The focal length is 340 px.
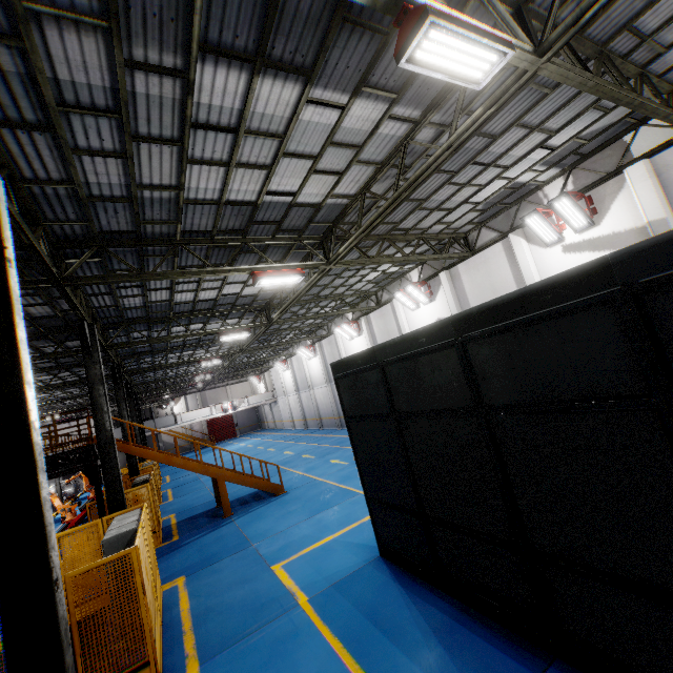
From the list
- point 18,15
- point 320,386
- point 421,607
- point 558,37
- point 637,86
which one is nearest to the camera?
point 18,15

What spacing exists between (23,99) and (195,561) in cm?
1149

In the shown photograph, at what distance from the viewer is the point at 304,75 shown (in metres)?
5.63

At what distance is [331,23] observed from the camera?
4992 mm

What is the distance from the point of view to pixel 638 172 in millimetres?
9984

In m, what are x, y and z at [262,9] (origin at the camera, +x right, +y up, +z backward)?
(-1.01, 4.46, -4.60)

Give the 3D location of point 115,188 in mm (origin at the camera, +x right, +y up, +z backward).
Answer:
(-4684, 3127, -7121)

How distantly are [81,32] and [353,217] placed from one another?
7.92m

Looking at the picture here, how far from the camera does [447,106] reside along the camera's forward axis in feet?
24.1

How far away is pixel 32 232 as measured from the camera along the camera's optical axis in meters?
6.28

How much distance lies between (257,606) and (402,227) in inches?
487

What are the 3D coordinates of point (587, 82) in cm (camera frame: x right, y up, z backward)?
(446, 452, -599)

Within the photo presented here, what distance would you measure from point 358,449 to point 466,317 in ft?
15.0

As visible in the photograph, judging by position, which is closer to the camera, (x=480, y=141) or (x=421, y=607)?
(x=421, y=607)

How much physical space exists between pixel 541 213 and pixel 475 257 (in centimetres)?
377

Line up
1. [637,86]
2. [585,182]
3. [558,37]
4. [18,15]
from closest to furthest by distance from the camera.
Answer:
[18,15], [558,37], [637,86], [585,182]

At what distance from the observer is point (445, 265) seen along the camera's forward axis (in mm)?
17031

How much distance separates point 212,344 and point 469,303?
1826 cm

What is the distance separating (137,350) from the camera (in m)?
21.1

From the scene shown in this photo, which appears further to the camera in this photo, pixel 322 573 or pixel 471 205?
pixel 471 205

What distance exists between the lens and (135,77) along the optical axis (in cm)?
502

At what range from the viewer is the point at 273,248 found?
1198cm
